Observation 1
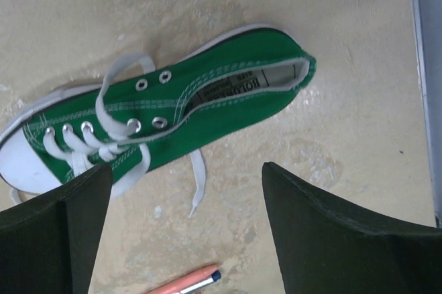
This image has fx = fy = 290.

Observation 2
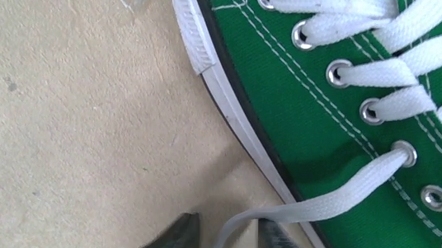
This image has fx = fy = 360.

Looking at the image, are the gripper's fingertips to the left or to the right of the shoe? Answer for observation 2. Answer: left
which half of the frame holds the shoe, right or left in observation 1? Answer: left
